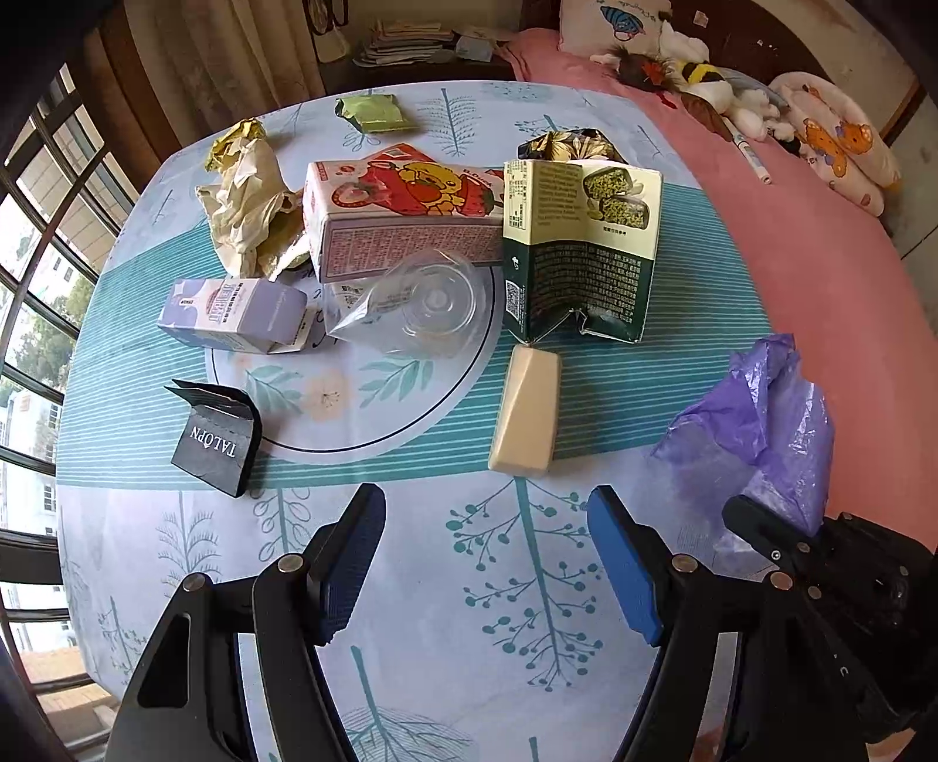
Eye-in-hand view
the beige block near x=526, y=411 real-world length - 5.4 cm
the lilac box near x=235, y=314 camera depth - 15.6 cm
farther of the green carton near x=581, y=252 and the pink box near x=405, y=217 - The green carton
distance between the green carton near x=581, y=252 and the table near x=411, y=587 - 18.9 cm
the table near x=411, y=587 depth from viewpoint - 16.0 cm
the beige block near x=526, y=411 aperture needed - 2.5 cm
